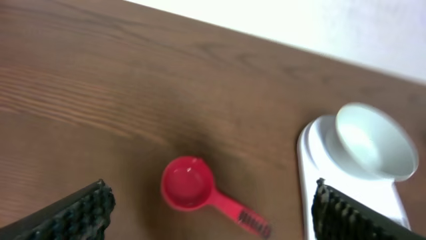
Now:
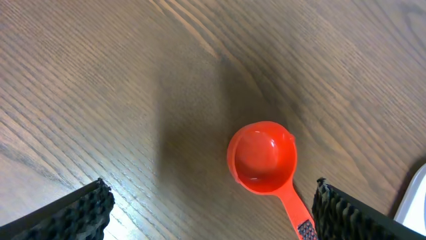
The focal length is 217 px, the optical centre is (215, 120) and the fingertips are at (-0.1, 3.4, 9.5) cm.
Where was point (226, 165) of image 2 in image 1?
[165, 204]
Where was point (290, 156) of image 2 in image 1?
[206, 173]
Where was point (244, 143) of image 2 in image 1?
[171, 181]
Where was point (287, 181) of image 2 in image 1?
[212, 190]
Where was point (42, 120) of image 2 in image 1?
out of view
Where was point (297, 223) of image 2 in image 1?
[236, 216]
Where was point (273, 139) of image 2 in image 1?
[189, 168]
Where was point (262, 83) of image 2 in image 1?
[170, 138]
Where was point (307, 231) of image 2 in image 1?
[246, 217]
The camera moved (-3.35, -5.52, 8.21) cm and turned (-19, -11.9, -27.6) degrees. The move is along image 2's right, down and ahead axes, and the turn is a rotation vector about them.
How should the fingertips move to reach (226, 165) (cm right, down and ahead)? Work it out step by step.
In image 1: (165, 204)
Lens distortion: small
Without the rotation = (165, 204) rotated by (19, 11.9, 27.6) degrees = (197, 110)
Disparity in y = 110 - 165 = -55 px
Pixels from centre = 110 - 120 = -10 px
Depth = (focal length · move down - pixels from centre · move ahead) / disparity = (217 · (-5.52) - (-10) · 8.21) / (-55) = (-1197.84 - (-82.1)) / (-55) = -1115.74 / (-55) = 20.3 cm
Right of the camera = (x - centre x) · depth / focal length = (226 - 215) · 20.3 / 217 = 1.0 cm
Down from the camera = (y - centre y) · depth / focal length = (165 - 120) · 20.3 / 217 = 4.2 cm
Offset = (right, down, depth) - fingertips = (1.0, 4.2, 20.3) - (-0.1, 3.4, 9.5) = (1.1, 0.8, 10.8) cm
Would the fingertips close on that exact spot? no
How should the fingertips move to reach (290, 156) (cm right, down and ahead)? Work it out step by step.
In image 1: (206, 173)
Lens distortion: small
Without the rotation = (206, 173) rotated by (19, 11.9, 27.6) degrees = (244, 103)
Disparity in y = 103 - 156 = -53 px
Pixels from centre = 103 - 120 = -17 px
Depth = (focal length · move down - pixels from centre · move ahead) / disparity = (217 · (-5.52) - (-17) · 8.21) / (-53) = (-1197.84 - (-139.57)) / (-53) = -1058.27 / (-53) = 20.0 cm
Right of the camera = (x - centre x) · depth / focal length = (290 - 215) · 20.0 / 217 = 6.9 cm
Down from the camera = (y - centre y) · depth / focal length = (156 - 120) · 20.0 / 217 = 3.3 cm
Offset = (right, down, depth) - fingertips = (6.9, 3.3, 20.0) - (-0.1, 3.4, 9.5) = (7.0, -0.1, 10.5) cm
Would the fingertips close on that exact spot? no
